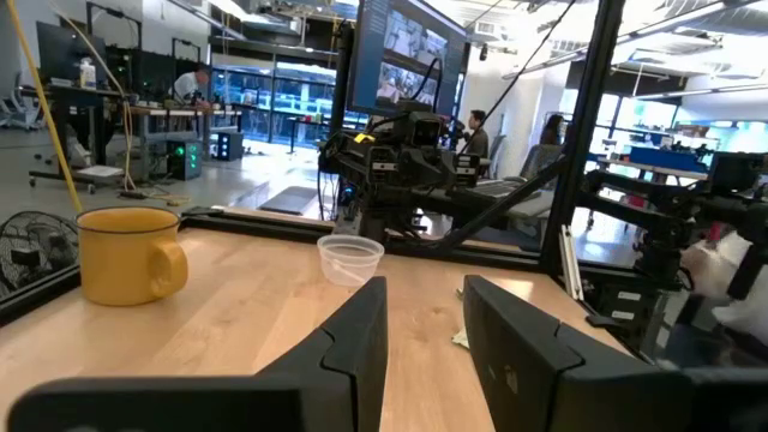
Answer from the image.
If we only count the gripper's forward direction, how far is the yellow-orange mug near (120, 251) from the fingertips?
Roughly 11.6 inches
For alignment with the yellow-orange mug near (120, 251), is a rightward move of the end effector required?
No
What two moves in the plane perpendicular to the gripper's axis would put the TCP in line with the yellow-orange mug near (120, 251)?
Left: 12.2 inches, down: 4.9 inches
